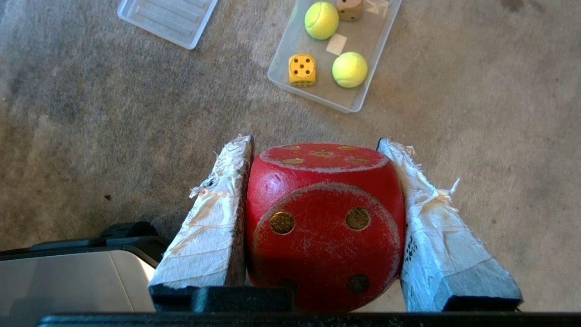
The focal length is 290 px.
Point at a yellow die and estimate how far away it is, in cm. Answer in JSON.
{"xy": [301, 61], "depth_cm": 55.8}
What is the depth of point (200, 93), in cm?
62.1
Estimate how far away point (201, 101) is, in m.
0.62
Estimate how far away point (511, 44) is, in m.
0.59
